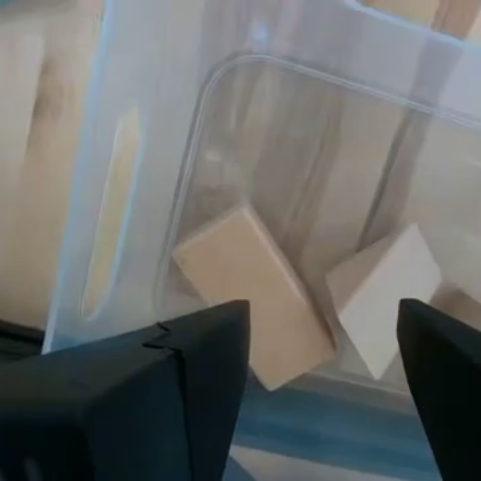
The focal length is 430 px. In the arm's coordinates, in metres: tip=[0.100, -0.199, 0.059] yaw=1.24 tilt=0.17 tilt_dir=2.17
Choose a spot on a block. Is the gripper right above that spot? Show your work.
Block: at (231, 261)
Where the gripper would land: (292, 255)
Offset right in the picture ≈ -0.025 m
Offset up in the picture ≈ 0.004 m
Picture right, in the arm's axes = (cos(yaw), sin(yaw)) = (cos(1.24), sin(1.24)) = (0.325, 0.946)
Picture up, in the arm's axes = (-sin(yaw), cos(yaw)) = (-0.946, 0.325)
Move = offset right × picture right + offset up × picture up = -0.025 × (0.325, 0.946) + 0.004 × (-0.946, 0.325) = (-0.012, -0.022) m
Target = tip + move = (0.100, -0.199) + (-0.012, -0.022) = (0.088, -0.221) m
Distance to move = √((-0.012)² + (-0.022)²) = 0.025 m
Lined up (within 0.02 m)? 0.025 ≥ 0.02, so no
